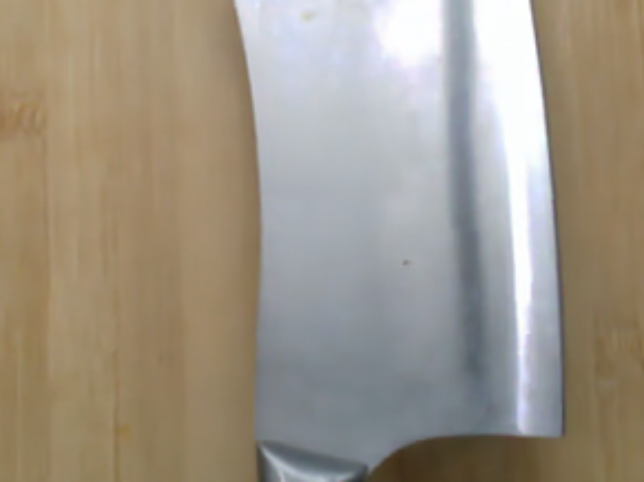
Input: Find the depth of point (x=200, y=129).
Output: 29.9 centimetres.
Input: What is the depth value of point (x=631, y=268)?
Output: 28.9 centimetres.
Input: Could you estimate how far point (x=54, y=410) is from the camera?
Output: 29.4 centimetres.
Input: What's the distance to point (x=229, y=266) from the camera position?
Output: 29.4 centimetres.
Input: How far away does point (x=204, y=63) sit from the point where this was shot?
Output: 30.1 centimetres.
